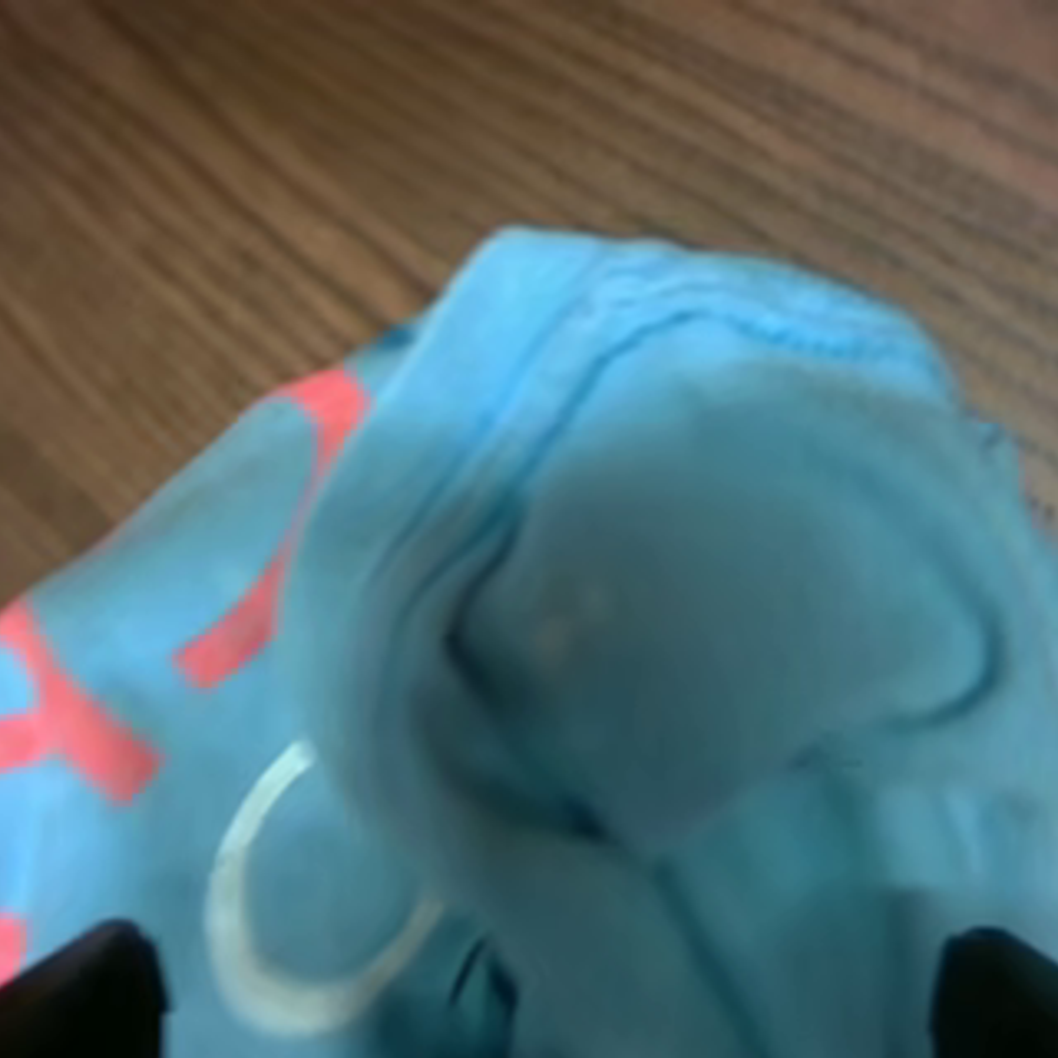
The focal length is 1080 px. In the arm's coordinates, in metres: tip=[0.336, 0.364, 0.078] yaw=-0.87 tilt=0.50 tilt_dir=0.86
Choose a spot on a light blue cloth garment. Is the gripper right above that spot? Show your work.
Light blue cloth garment: pixel (699, 699)
Spot straight below the gripper: (558, 939)
Error right in the image ≈ 0.014 m
Error up in the image ≈ 0.025 m
Image right, in the arm's axes = (cos(yaw), sin(yaw)) = (cos(-0.87), sin(-0.87)) = (0.645, -0.764)
Image up, in the arm's axes = (-sin(yaw), cos(yaw)) = (0.764, 0.645)
Move = error right × image right + error up × image up = 0.014 × (0.645, -0.764) + 0.025 × (0.764, 0.645) = (0.028, 0.005) m
Target = tip + move = (0.336, 0.364) + (0.028, 0.005) = (0.364, 0.369) m
Length of the move = √(0.028² + 0.005²) = 0.028 m
Lined up (within 0.02 m)? 0.028 ≥ 0.02, so no
